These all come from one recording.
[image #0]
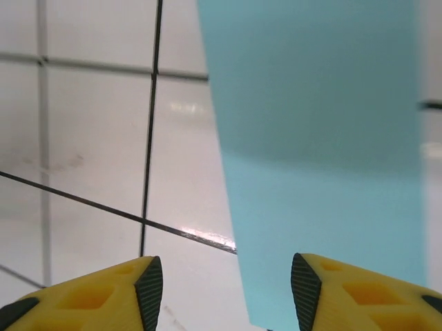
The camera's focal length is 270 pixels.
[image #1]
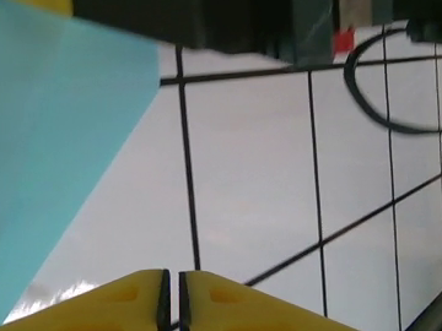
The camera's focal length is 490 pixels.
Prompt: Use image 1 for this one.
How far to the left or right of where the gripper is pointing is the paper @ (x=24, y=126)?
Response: 4.8 cm to the left.

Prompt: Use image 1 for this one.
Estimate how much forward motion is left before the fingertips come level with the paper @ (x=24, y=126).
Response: 6.9 cm.

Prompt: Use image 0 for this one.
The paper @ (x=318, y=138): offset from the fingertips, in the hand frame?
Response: 4.8 cm to the right, 2.3 cm up, 6.5 cm forward.

